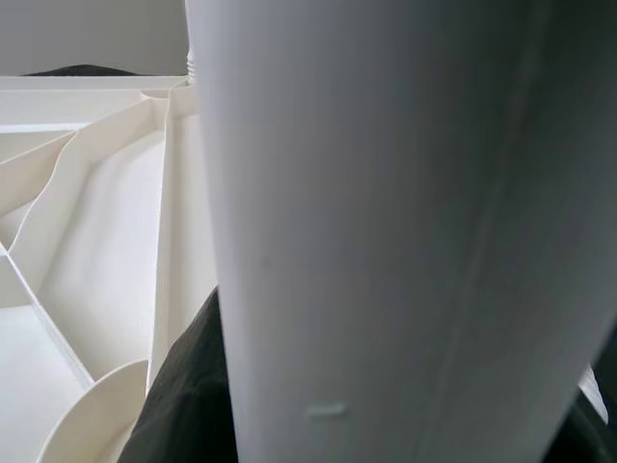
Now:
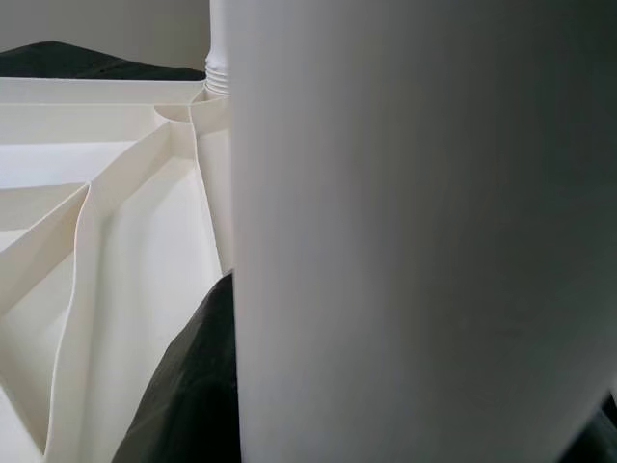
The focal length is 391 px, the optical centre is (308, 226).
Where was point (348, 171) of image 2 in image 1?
out of view
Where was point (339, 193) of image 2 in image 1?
out of view
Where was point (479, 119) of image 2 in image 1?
out of view
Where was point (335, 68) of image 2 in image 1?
out of view
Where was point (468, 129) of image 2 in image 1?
out of view
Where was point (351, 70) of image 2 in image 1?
out of view
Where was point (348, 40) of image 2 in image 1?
out of view
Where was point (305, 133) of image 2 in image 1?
out of view
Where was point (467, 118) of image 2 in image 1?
out of view
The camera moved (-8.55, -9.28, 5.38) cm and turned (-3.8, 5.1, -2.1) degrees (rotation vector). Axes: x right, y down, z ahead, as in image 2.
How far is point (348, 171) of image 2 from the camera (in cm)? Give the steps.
Match in image 1: out of view, so can't triangulate
Estimated depth: about 6.5 cm
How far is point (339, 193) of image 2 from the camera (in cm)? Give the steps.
Match in image 1: out of view, so can't triangulate
Estimated depth: about 6.7 cm
